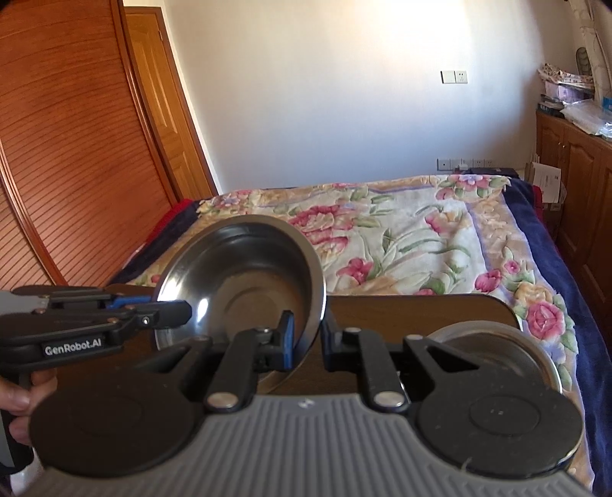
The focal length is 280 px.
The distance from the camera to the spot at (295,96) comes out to 1.7 m.
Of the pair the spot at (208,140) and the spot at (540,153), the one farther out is the spot at (208,140).
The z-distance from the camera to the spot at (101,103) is 0.8 m.
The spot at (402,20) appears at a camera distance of 1.2 m.
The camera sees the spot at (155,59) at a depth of 1.5 m.
